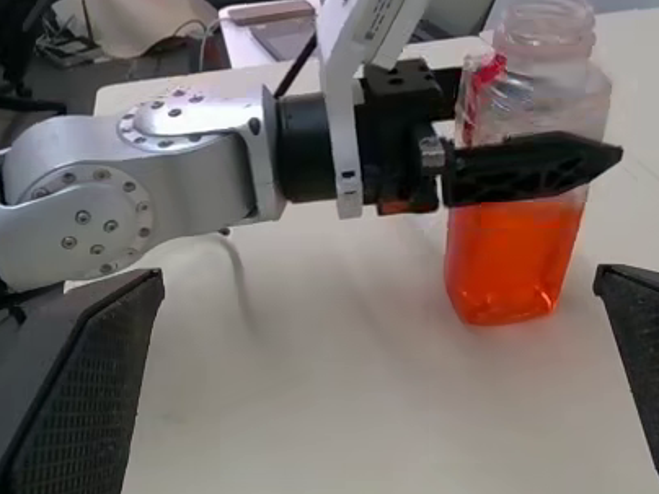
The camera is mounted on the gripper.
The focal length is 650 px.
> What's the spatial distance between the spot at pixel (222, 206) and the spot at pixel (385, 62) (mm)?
86 mm
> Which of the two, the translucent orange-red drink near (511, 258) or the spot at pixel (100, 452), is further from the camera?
the translucent orange-red drink near (511, 258)
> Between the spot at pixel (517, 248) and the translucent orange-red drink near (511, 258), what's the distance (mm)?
6 mm
